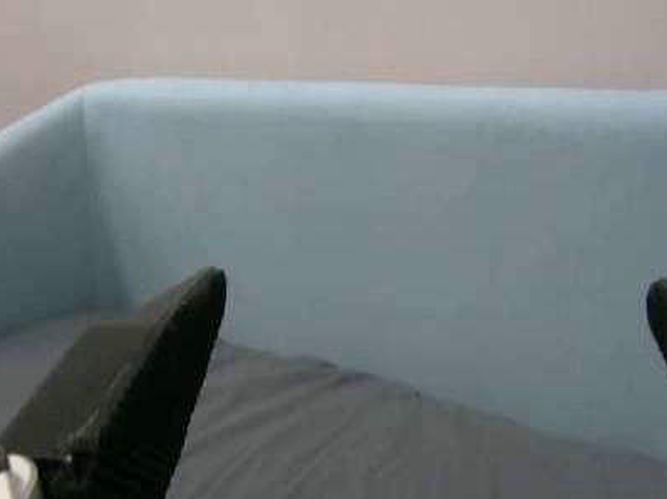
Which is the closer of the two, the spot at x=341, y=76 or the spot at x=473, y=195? the spot at x=473, y=195
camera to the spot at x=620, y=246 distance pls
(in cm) 70.7 centimetres
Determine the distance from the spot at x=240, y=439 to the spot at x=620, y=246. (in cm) 54.0 centimetres
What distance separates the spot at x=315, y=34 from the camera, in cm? 108.2 centimetres
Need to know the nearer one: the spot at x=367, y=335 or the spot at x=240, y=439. the spot at x=240, y=439
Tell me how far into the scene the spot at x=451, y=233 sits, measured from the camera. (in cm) 83.3 centimetres
